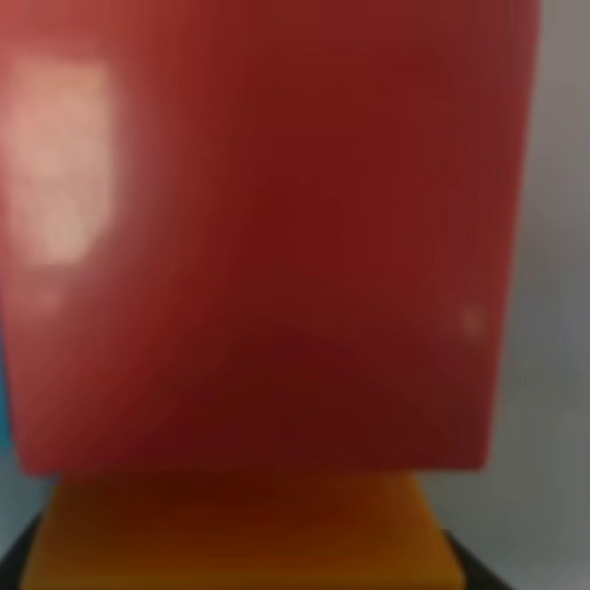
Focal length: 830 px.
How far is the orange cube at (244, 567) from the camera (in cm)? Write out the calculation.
Actual size ≈ 4.5 cm
Endpoints: (26, 567), (458, 567)
Size in the image = 458 − 26 = 432 px
Depth = focal length × actual size ÷ size in the image = 830 × 4.5 ÷ 432 = 8.6 cm
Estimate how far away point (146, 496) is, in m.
0.10
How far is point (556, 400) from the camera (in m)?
0.11
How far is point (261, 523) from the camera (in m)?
0.09
